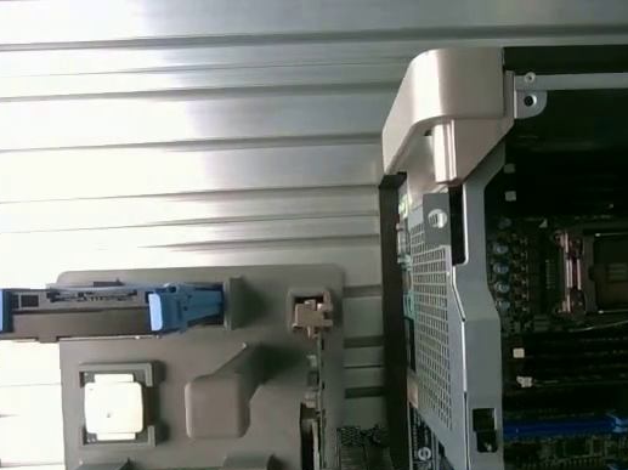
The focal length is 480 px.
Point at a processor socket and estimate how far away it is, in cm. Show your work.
Position in the image: (615, 264)
Edges: (613, 221), (616, 312)
Size in pixels = √((616 − 613)² + (312 − 221)²) = 91 px
True size ≈ 6.9 cm
Distance from the camera = focal length × true size / size in pixels = 480 × 6.9 / 91 = 36.4 cm
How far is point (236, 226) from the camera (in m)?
0.374
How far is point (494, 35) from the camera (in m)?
0.369
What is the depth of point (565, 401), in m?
0.363
